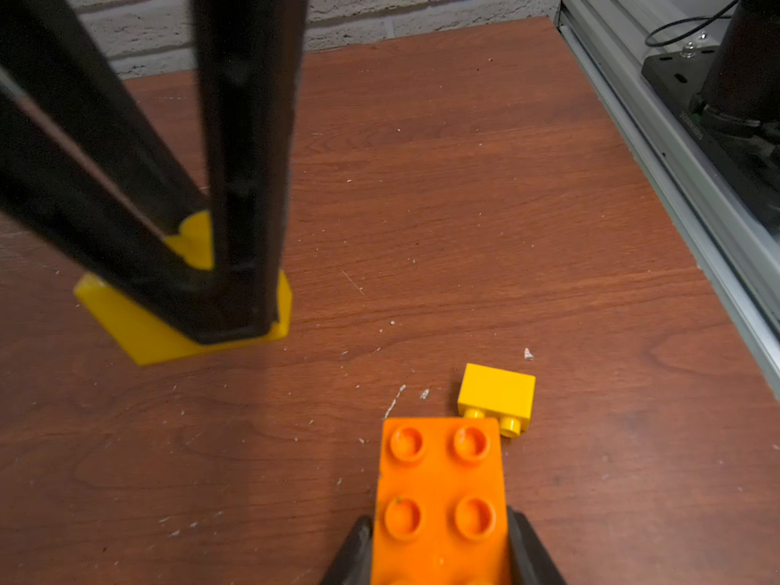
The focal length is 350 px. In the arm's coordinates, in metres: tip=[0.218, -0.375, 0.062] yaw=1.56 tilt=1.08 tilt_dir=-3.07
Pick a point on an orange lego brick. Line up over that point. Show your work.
Orange lego brick: pixel (441, 544)
Going straight down, the gripper lands at: (443, 525)
Gap right in the image ≈ 0.001 m
Gap up in the image ≈ -0.005 m
Image right, in the arm's axes = (cos(yaw), sin(yaw)) = (cos(1.56), sin(1.56)) = (0.011, 1.000)
Image up, in the arm's axes = (-sin(yaw), cos(yaw)) = (-1.000, 0.011)
Move = gap right × image right + gap up × image up = 0.001 × (0.011, 1.000) + (-0.005) × (-1.000, 0.011) = (0.005, 0.001) m
Goal = tip + move = (0.218, -0.375) + (0.005, 0.001) = (0.223, -0.374) m
Distance to move = √(0.005² + 0.001²) = 0.005 m
Lined up already (within 0.02 m)? 0.005 < 0.02, so yes
